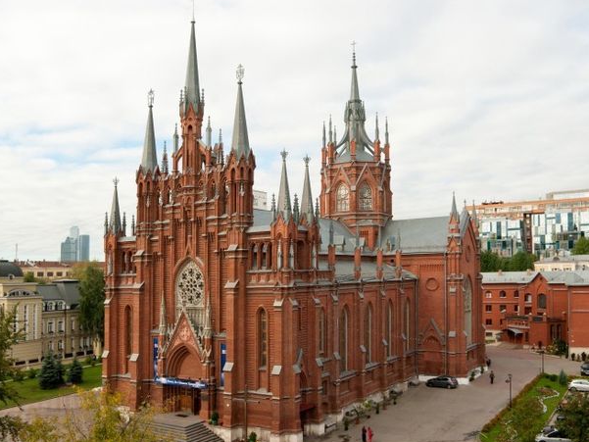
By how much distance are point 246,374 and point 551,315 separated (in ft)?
172

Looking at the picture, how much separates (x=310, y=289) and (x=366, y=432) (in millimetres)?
9347

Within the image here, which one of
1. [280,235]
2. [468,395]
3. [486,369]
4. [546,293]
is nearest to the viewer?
[280,235]

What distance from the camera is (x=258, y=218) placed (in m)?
43.8

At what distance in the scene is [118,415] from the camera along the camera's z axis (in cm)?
2369

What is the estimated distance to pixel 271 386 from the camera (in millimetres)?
36203

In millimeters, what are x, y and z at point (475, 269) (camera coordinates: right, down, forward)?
(18411, 4884, 62937)

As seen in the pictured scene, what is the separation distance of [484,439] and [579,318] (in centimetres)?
3831

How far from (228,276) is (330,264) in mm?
7332

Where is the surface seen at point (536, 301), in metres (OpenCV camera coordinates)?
(30.63, 10.18, 78.61)

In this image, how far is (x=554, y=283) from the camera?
252 ft

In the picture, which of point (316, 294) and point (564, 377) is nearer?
point (316, 294)

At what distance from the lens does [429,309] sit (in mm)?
57184

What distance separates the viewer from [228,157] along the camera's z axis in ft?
128

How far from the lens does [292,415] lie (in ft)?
119

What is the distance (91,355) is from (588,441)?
5675cm

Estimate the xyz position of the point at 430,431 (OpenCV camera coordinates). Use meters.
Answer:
(8.75, 13.55, 39.66)

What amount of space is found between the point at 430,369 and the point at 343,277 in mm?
17950

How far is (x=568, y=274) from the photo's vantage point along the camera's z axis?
7514 centimetres

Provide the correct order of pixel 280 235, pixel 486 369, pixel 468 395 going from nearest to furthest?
pixel 280 235, pixel 468 395, pixel 486 369

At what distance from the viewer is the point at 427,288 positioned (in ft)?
189

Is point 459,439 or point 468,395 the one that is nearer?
point 459,439

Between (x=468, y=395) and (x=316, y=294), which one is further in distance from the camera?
(x=468, y=395)
